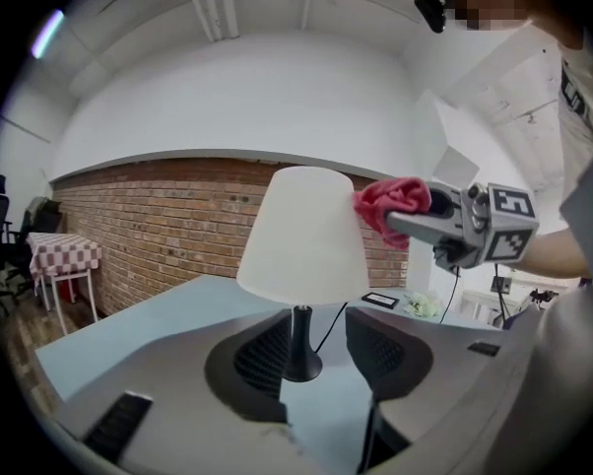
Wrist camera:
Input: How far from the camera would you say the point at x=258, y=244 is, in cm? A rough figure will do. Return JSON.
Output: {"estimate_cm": 18}
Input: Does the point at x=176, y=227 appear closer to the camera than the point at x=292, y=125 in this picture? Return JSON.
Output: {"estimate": false}
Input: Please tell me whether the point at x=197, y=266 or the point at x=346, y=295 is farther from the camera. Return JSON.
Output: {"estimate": "point at x=197, y=266"}
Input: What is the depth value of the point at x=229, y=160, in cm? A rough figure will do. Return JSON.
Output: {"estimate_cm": 79}
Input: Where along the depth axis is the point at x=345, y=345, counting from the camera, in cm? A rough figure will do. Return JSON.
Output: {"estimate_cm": 32}
